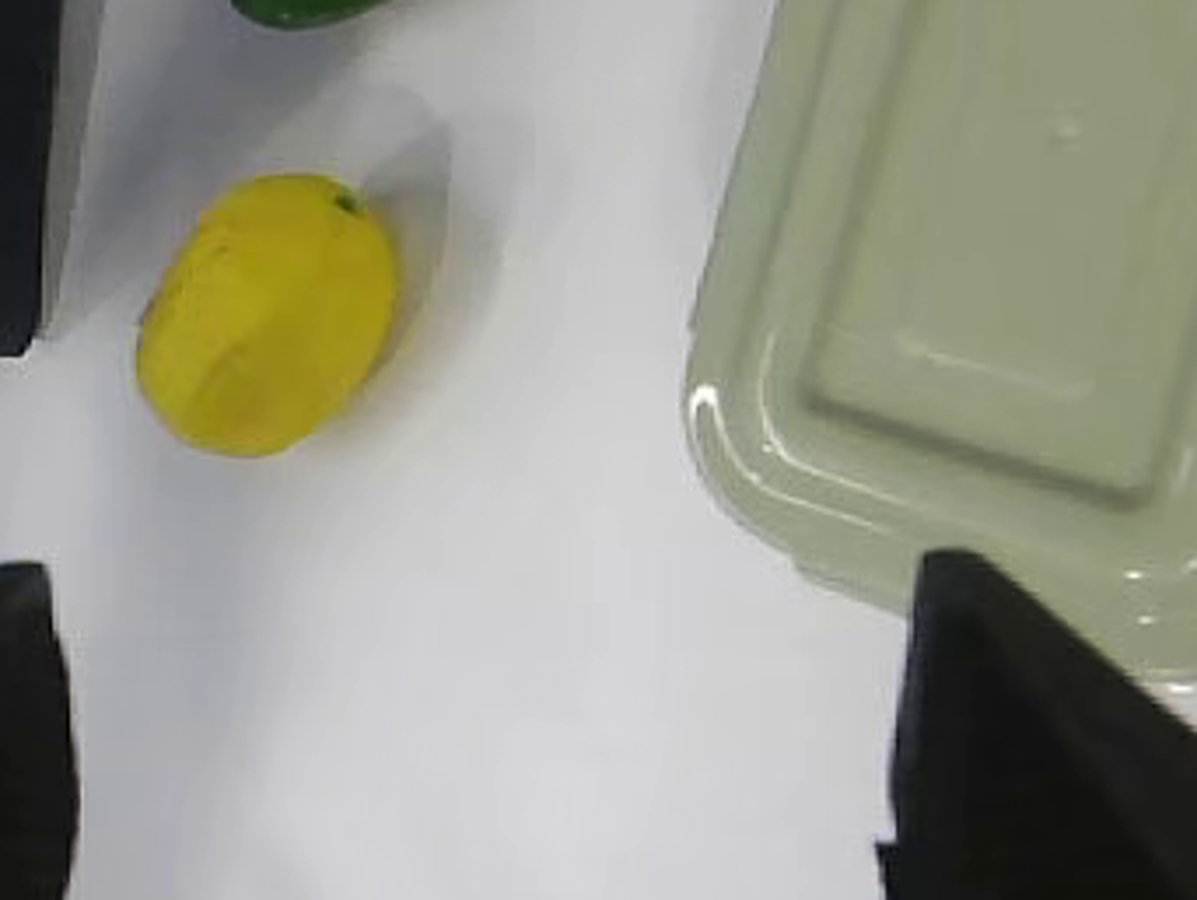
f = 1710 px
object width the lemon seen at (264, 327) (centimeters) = 4.8
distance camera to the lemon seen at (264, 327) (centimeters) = 35.7
